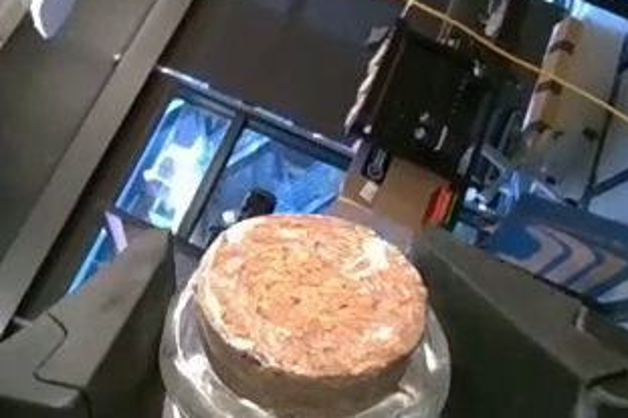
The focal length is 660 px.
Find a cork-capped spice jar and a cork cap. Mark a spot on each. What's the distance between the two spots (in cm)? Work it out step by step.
Cork-capped spice jar: at (303, 362), depth ≈ 8.2 cm
Cork cap: at (309, 291), depth ≈ 9.1 cm
Gap across the image ≈ 0.7 cm
Depth gap = 9.1 - 8.2 = 0.9 cm
Straight-line distance = √(gap across the image² + depth gap²) = √(0.7² + 0.9²) = 1.1 cm
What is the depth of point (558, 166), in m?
3.429
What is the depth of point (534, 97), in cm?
380.4
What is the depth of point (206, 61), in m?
3.804
